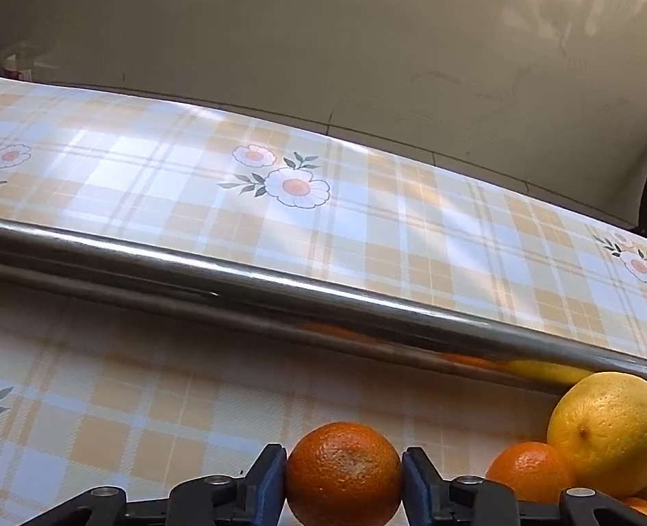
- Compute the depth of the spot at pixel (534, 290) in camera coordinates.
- 28.9 cm
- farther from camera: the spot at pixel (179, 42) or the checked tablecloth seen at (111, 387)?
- the spot at pixel (179, 42)
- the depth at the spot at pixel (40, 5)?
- 113.5 cm
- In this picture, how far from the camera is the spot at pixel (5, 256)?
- 19.4 cm
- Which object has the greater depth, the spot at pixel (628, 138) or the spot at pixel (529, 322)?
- the spot at pixel (628, 138)
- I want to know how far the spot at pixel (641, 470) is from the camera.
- 16.1 cm
